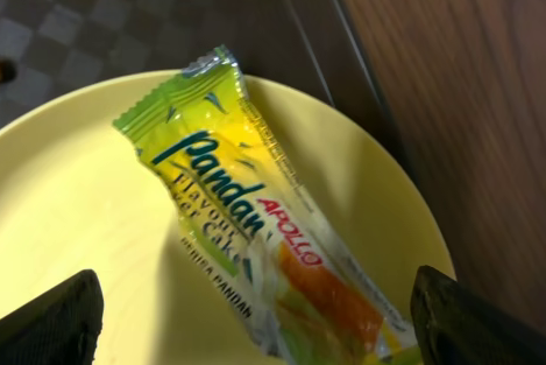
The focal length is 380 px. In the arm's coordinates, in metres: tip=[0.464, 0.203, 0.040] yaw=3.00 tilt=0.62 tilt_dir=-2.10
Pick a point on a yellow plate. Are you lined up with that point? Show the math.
Yellow plate: at (49, 206)
Going straight down, the gripper lands at: (229, 286)
Offset right in the picture ~ -0.056 m
Offset up in the picture ~ 0.023 m
Picture right, in the arm's axes = (cos(yaw), sin(yaw)) = (cos(3.00), sin(3.00)) = (-0.990, 0.141)
Picture up, in the arm's axes = (-sin(yaw), cos(yaw)) = (-0.141, -0.990)
Move = offset right * picture right + offset up * picture up = -0.056 * (-0.990, 0.141) + 0.023 * (-0.141, -0.990) = (0.052, -0.031) m
New position = tip + move = (0.464, 0.203) + (0.052, -0.031) = (0.516, 0.172) m
Distance to move = sqrt(0.052**2 + (-0.031)**2) = 0.061 m
Lined up (within 0.02 m)? 0.061 >= 0.02, so no
